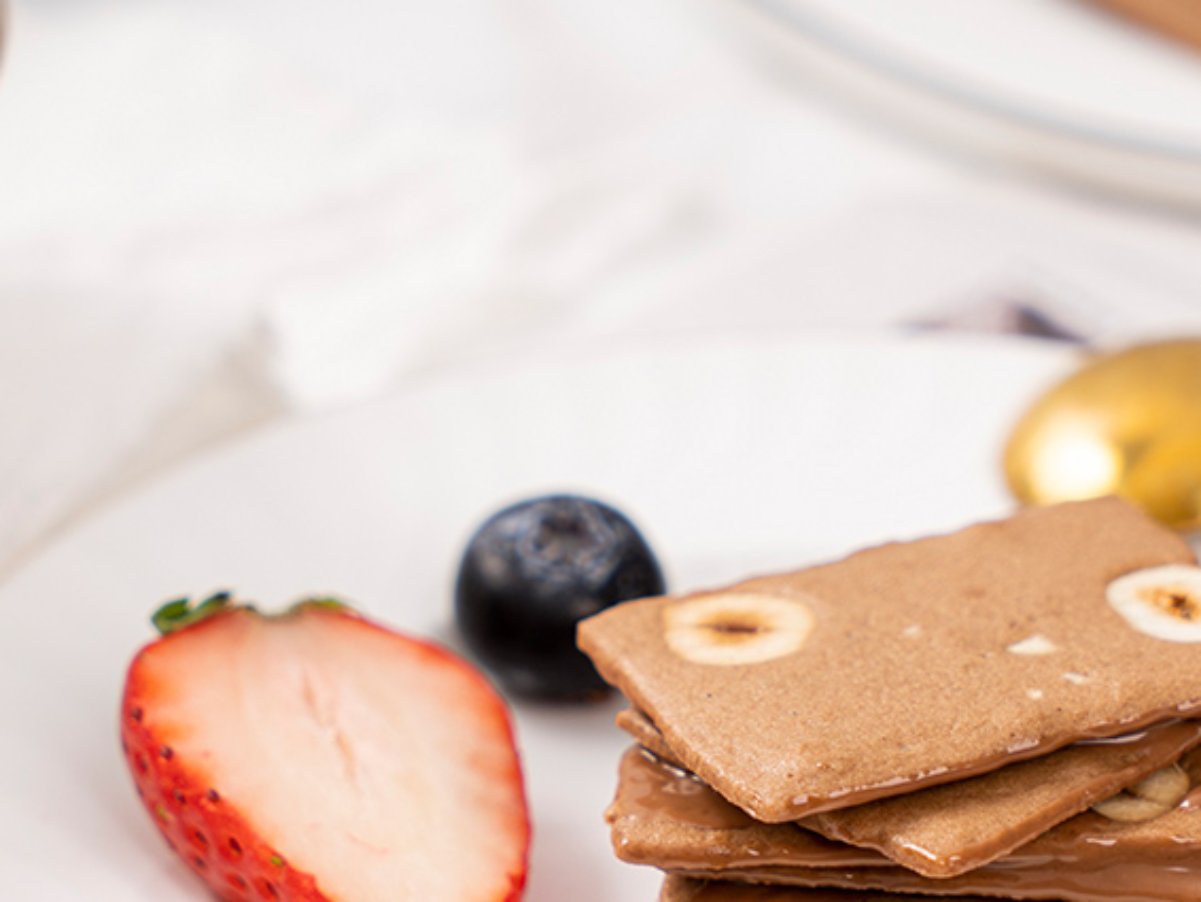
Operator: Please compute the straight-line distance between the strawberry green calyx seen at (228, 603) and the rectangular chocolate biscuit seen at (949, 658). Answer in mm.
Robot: 68 mm
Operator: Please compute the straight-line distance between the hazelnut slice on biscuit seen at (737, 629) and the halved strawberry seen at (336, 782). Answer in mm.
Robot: 38 mm
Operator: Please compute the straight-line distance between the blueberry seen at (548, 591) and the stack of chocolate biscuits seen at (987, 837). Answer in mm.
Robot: 69 mm
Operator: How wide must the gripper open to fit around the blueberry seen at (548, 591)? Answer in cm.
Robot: 1.8 cm
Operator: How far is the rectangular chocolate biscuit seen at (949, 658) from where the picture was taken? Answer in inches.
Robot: 8.1 in
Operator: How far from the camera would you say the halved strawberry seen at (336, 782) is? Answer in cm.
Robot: 22.3 cm
